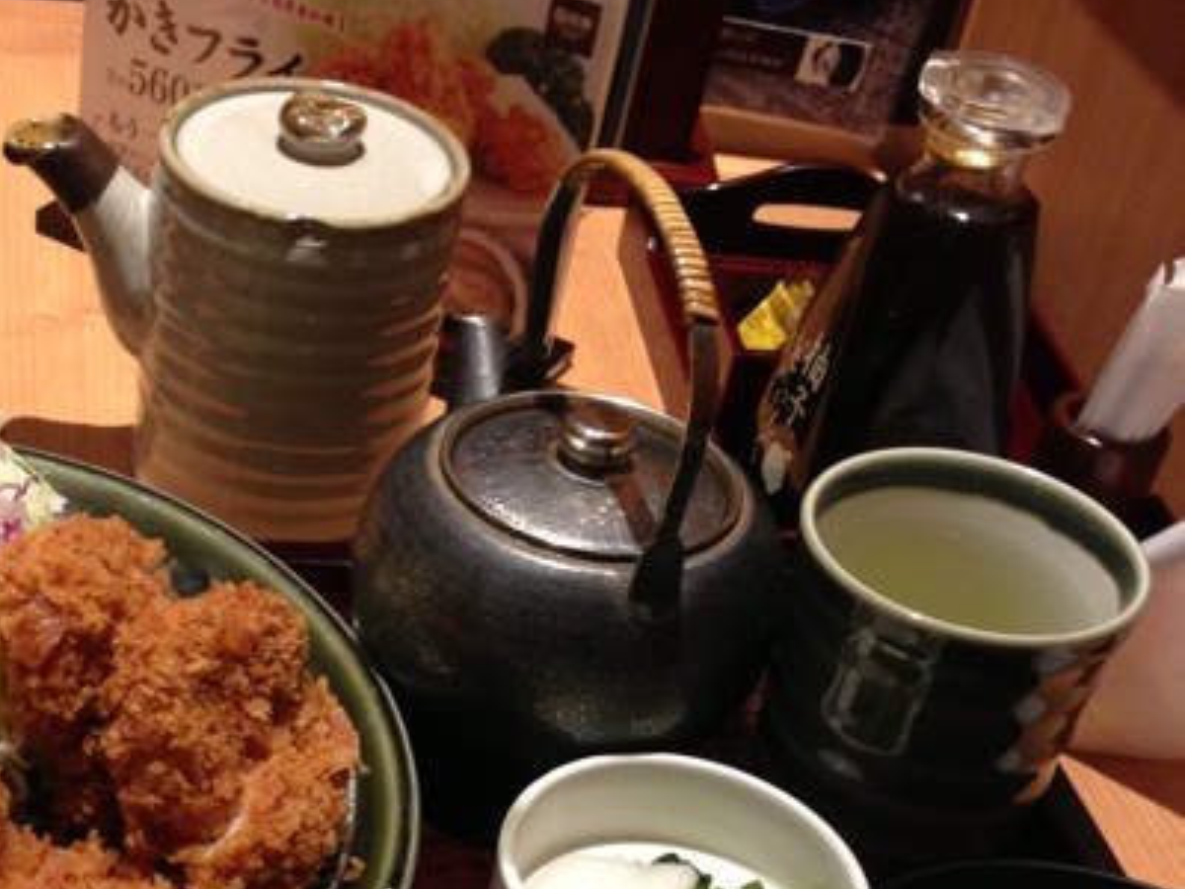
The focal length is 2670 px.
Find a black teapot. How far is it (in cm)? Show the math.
Pixel: (573, 540)
Edge pixels: (543, 760), (614, 149)
Span in the image = √((614 − 543)² + (760 − 149)²) = 615 px
Actual span ≈ 13.9 cm
Distance = focal length × actual span ÷ span in the image = 2670 × 13.9 ÷ 615 = 60.3 cm
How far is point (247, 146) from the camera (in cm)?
64.8
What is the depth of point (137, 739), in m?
0.572
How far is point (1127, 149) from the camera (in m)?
0.802
